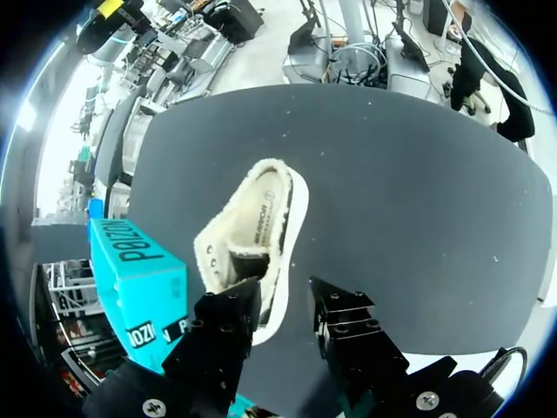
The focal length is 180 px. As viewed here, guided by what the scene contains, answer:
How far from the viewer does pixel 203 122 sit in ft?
1.09

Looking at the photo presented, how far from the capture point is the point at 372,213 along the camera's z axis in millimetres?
206

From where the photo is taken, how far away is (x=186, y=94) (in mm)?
1440

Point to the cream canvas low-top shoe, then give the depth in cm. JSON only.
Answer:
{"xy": [253, 230], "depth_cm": 23.4}

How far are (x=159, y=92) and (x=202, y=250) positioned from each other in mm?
3100

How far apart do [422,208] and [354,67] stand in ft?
3.22

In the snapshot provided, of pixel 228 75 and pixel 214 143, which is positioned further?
pixel 228 75

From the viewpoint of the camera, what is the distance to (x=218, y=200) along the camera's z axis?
0.30 meters

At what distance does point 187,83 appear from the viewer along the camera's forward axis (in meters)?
1.47

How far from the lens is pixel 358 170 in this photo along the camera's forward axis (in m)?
0.21

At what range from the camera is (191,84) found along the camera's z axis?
4.679 feet

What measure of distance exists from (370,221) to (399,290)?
100 millimetres

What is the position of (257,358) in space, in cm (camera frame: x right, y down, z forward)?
(-4.9, 26.4, 25.8)

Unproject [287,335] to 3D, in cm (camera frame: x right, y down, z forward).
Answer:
(0.6, 18.8, 23.9)

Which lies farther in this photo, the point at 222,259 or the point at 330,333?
the point at 222,259

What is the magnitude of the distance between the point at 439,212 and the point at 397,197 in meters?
0.07

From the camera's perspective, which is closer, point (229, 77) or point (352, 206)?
point (352, 206)

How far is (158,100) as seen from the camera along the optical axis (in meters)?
1.80
